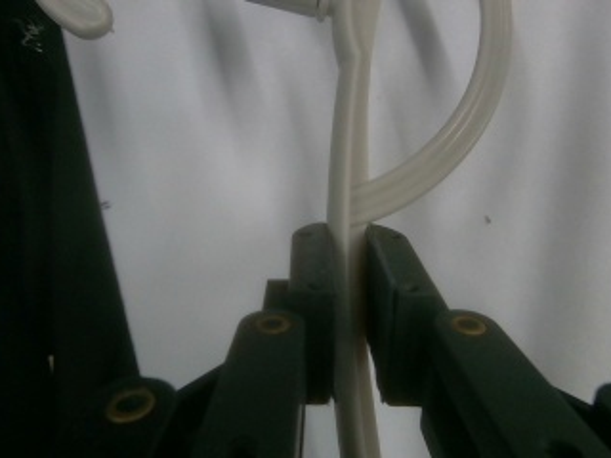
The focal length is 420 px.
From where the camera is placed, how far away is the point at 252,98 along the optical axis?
15.1cm

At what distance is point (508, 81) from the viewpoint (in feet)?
0.486

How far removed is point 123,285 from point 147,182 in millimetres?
37

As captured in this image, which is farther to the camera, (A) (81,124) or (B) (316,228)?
(A) (81,124)

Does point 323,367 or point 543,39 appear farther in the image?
point 543,39

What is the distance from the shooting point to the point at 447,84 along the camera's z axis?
0.149 meters

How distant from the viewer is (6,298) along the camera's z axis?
198 millimetres

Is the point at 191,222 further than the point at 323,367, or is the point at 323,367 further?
the point at 191,222

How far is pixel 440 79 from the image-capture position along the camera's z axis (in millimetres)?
149

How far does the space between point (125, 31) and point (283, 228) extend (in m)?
0.098

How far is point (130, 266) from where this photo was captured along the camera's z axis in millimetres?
145

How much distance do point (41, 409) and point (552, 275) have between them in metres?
0.224

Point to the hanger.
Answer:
[346, 144]

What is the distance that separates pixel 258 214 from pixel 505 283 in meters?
0.087

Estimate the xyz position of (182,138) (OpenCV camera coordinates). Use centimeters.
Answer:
(-4.5, -3.3, 15.0)

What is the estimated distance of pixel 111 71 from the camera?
15.5 cm

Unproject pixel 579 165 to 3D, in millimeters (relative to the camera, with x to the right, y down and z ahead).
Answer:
(96, -22, 144)

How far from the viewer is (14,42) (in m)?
0.216
